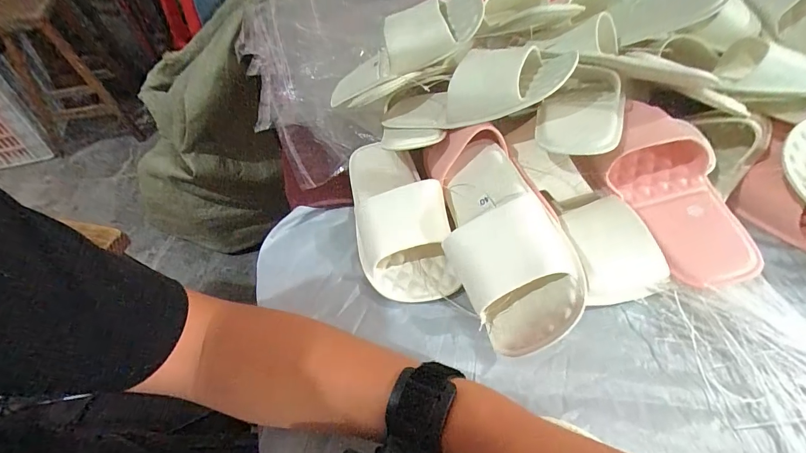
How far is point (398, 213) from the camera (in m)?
0.395
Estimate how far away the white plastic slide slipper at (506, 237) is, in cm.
36.2
